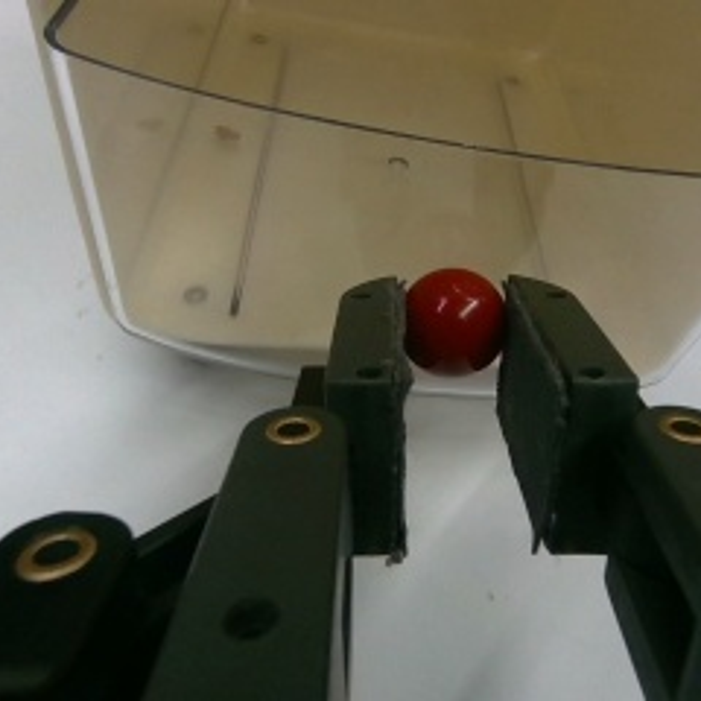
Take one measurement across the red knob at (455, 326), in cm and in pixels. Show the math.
Physical span ≈ 1.8 cm
Edge pixels: (455, 270), (455, 375)
Span in the image = 375 - 270 = 105 px
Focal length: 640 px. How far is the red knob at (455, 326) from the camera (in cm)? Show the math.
Distance from the camera = focal length × physical span / span in the image = 640 × 1.8 / 105 = 11.0 cm
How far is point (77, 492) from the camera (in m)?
0.128
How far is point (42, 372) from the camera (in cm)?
14.4
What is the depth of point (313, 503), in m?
0.063
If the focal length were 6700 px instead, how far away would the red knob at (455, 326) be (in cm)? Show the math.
Distance from the camera = focal length × physical span / span in the image = 6700 × 1.8 / 105 = 114.9 cm
